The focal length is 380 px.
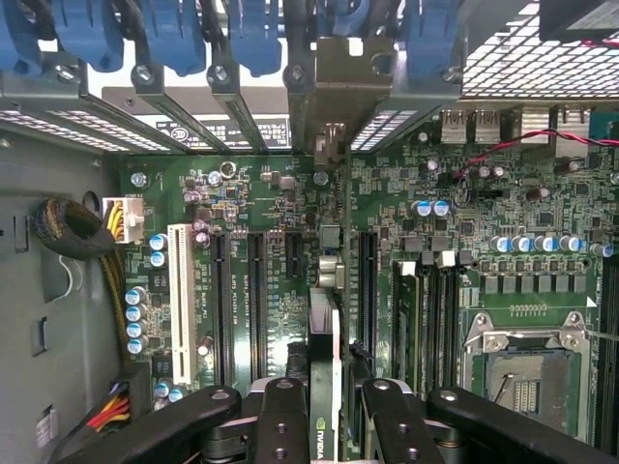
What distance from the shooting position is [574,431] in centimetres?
22.7

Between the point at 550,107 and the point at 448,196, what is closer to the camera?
the point at 550,107

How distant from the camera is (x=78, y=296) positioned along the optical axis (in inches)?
7.18

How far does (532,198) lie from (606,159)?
5.2 centimetres

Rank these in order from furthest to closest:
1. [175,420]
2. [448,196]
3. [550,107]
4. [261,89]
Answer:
[448,196], [550,107], [261,89], [175,420]

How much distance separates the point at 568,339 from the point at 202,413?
0.220 m

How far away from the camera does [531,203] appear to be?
0.713 ft

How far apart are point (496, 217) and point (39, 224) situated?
8.85 inches

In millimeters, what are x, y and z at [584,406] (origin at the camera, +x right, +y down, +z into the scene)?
(166, 103, 227)

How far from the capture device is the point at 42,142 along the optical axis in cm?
15.7

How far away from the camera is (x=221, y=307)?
0.706 ft

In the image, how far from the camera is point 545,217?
0.218 m

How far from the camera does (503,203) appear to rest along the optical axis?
21.7cm

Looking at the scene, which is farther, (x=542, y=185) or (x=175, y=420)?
(x=542, y=185)

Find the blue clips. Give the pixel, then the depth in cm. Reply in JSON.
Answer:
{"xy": [257, 33], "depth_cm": 8.9}

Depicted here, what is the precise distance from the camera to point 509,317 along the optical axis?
222 mm

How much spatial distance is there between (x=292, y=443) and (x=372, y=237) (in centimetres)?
14.8

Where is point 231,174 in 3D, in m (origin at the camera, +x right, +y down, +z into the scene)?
(-0.043, -0.035, 0.212)

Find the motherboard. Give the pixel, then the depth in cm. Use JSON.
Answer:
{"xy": [261, 203], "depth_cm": 21.4}

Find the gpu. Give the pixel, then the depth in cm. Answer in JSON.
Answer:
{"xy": [324, 349], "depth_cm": 13.5}

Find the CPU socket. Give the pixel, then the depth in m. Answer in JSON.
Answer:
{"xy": [527, 371], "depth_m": 0.223}
